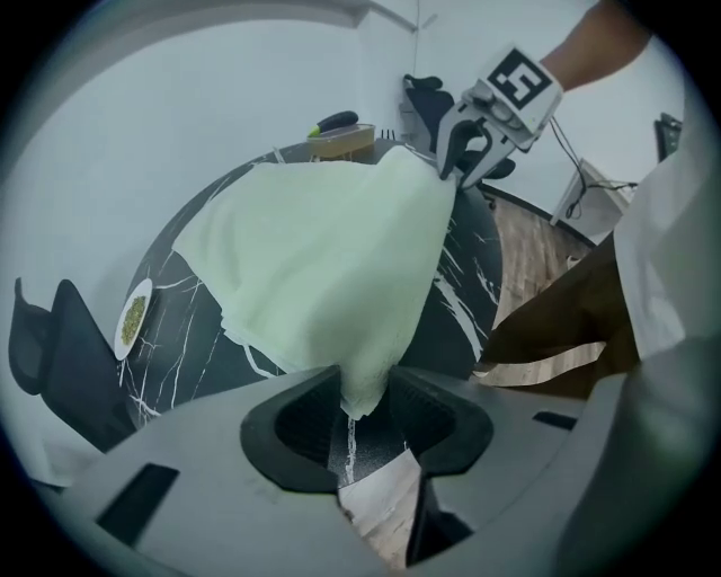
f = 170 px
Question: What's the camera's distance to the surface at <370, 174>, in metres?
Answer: 0.20 m

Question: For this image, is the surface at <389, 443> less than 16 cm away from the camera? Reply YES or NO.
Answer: YES

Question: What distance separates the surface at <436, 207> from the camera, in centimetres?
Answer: 18 cm

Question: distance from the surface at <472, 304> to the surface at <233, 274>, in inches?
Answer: 9 in

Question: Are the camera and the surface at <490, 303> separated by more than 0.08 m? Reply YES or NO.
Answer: YES

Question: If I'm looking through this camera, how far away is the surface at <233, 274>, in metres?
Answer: 0.15 m

